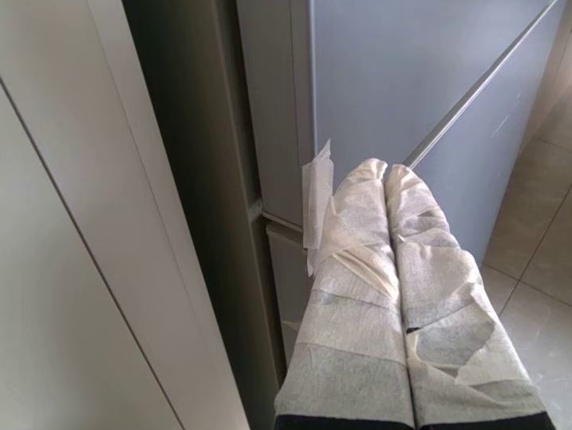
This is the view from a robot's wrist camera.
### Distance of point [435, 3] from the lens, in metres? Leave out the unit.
0.329

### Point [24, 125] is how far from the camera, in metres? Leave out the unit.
0.234

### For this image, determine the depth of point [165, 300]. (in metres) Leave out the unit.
0.373

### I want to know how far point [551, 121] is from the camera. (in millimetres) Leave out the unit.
1653

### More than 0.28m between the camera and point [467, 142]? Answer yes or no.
yes

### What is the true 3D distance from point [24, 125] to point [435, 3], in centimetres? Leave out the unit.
25.0

